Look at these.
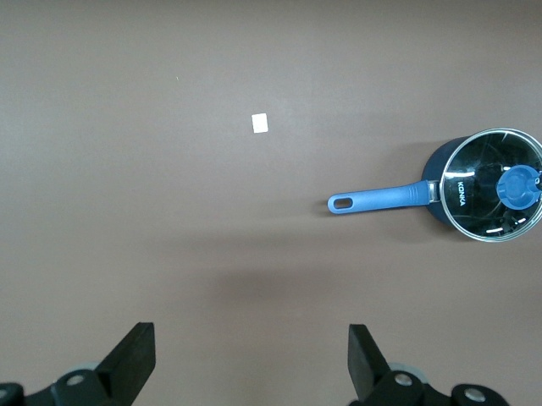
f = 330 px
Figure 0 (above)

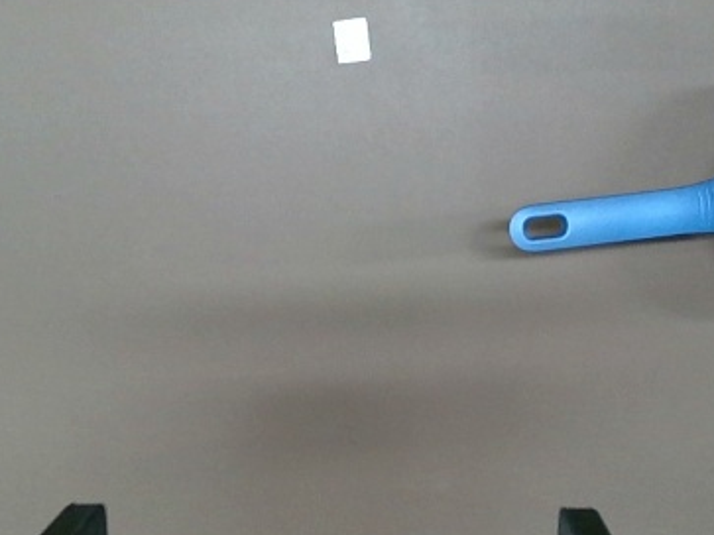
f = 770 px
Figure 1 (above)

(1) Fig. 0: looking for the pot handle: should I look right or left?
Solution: Right
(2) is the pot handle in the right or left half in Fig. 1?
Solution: Right
